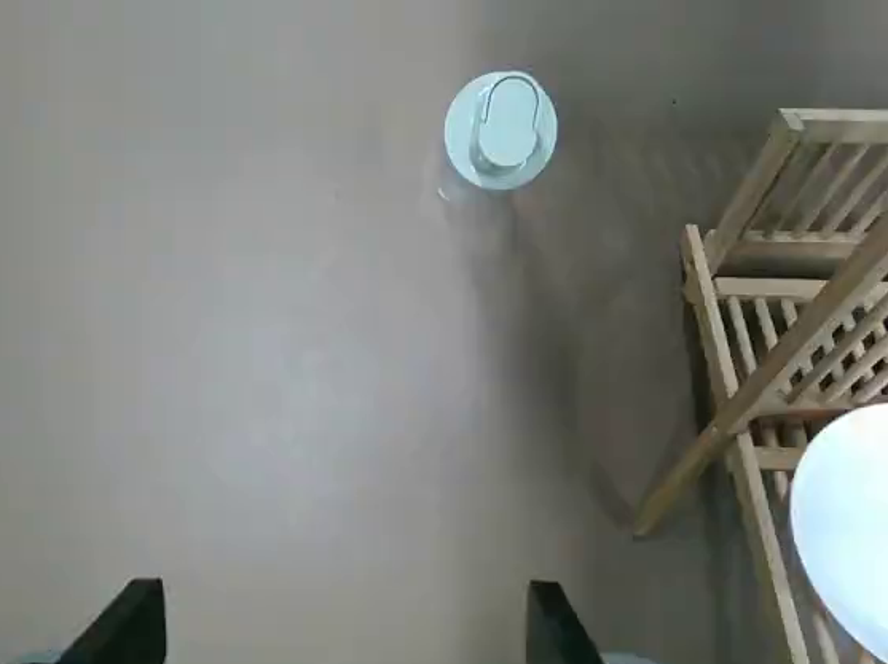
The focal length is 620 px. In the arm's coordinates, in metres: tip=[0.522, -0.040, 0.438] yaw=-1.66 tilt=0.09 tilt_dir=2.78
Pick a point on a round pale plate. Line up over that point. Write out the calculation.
Round pale plate: at (842, 478)
Spot straight below the gripper: (393, 343)
Error right in the picture ≈ 0.314 m
Error up in the picture ≈ -0.069 m
Picture right, in the arm's axes = (cos(yaw), sin(yaw)) = (cos(-1.66), sin(-1.66)) = (-0.089, -0.996)
Picture up, in the arm's axes = (-sin(yaw), cos(yaw)) = (0.996, -0.089)
Move = error right × picture right + error up × picture up = 0.314 × (-0.089, -0.996) + (-0.069) × (0.996, -0.089) = (-0.097, -0.307) m
Goal = tip + move = (0.522, -0.040) + (-0.097, -0.307) = (0.425, -0.347) m
Distance to move = √((-0.097)² + (-0.307)²) = 0.322 m
Lined up to begin with (within 0.02 m)? 0.322 ≥ 0.02, so no
